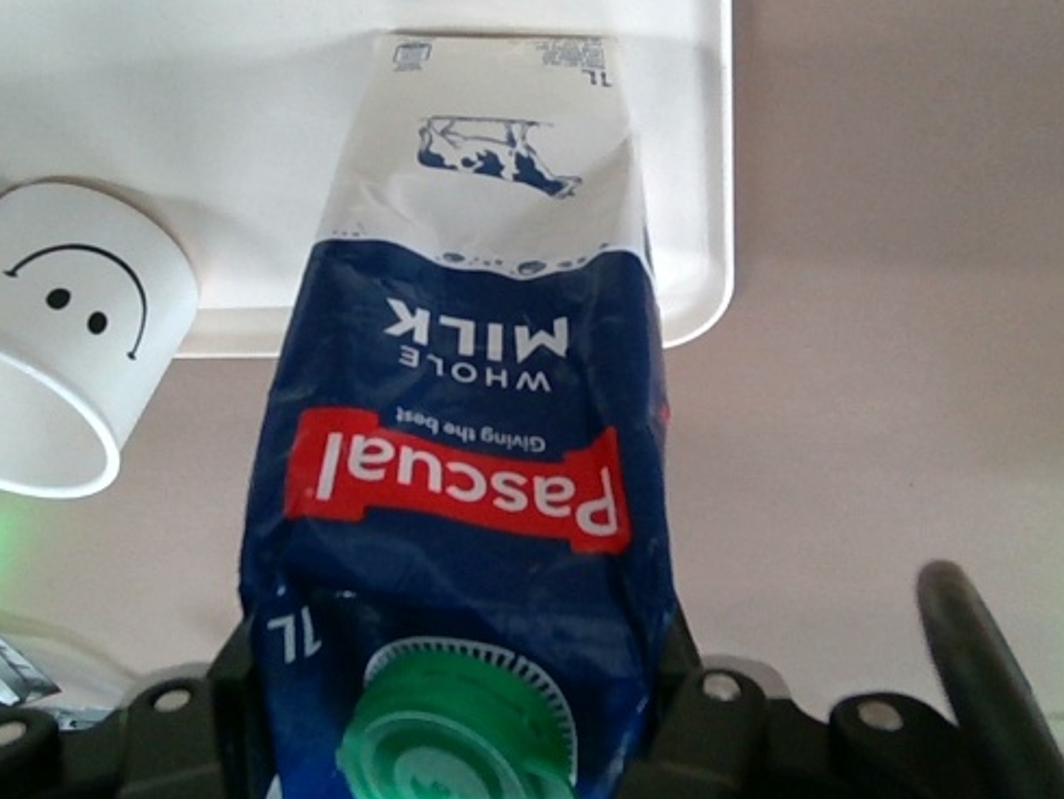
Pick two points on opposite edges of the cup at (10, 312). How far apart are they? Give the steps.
Actual span ~ 11.5 cm
Edge pixels: (10, 192), (10, 491)
Span in the image = 491 - 192 = 299 px
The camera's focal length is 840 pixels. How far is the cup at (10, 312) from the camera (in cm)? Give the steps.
Distance from the camera = focal length * actual span / span in the image = 840 * 11.5 / 299 = 32.3 cm
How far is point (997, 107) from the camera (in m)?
0.26
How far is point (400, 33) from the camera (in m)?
0.26
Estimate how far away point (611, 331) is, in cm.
15.9
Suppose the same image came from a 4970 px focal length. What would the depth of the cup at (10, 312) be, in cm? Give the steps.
Distance from the camera = focal length * actual span / span in the image = 4970 * 11.5 / 299 = 191.2 cm
